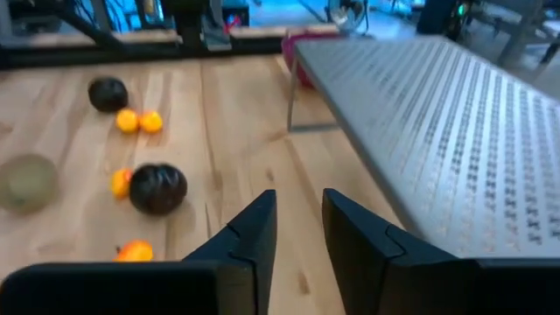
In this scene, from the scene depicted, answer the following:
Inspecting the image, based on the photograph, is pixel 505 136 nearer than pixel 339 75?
Yes

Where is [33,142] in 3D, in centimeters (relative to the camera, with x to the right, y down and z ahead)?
(-35.0, -2.2, 40.2)

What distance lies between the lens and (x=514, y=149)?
8.65 inches

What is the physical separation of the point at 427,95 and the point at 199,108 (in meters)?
0.350

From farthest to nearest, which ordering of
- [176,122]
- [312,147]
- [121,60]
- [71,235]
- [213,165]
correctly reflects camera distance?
[121,60], [176,122], [312,147], [213,165], [71,235]

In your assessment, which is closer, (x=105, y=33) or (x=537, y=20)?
(x=105, y=33)

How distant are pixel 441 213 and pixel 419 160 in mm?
47

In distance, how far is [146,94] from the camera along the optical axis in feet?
1.679

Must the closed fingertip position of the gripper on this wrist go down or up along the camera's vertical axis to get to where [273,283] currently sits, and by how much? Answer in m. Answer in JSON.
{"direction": "down", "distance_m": 0.103}

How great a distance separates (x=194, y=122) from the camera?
0.455 meters

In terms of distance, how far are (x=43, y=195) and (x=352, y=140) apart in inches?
12.99

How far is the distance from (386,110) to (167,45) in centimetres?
54.8

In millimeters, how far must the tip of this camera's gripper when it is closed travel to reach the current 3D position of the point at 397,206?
95

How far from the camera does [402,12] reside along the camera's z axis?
140.76 inches

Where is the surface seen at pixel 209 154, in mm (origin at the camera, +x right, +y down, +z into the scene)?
(-96, -4, 400)

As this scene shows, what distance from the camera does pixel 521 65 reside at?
8.976 feet

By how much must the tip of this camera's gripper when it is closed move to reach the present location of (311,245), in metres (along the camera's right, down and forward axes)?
(0.025, 0.076, 0.193)

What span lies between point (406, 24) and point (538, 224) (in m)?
4.018

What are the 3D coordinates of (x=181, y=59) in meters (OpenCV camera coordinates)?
(-0.212, -0.217, 0.624)

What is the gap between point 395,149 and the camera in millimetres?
214

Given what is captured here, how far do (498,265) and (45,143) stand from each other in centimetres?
51.3

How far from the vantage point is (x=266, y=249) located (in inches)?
2.82

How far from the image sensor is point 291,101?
0.410 metres

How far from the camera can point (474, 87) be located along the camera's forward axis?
11.52 inches

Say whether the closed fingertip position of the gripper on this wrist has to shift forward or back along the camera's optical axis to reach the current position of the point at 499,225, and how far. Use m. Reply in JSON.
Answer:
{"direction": "forward", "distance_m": 0.055}

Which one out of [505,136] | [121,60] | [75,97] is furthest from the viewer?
[121,60]

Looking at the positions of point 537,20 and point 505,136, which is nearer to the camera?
point 505,136
